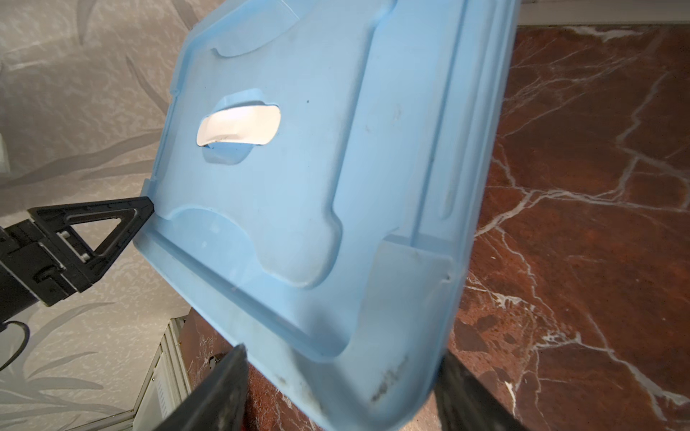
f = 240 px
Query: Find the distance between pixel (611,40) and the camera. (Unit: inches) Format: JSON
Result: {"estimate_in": 7.7}
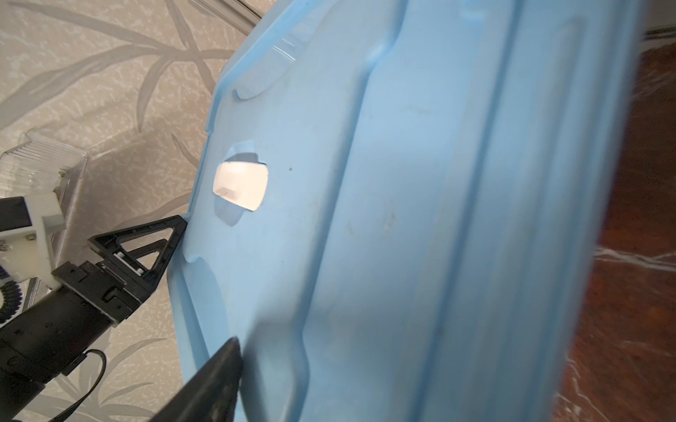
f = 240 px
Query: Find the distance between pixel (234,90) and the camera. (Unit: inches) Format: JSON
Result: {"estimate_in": 9.9}
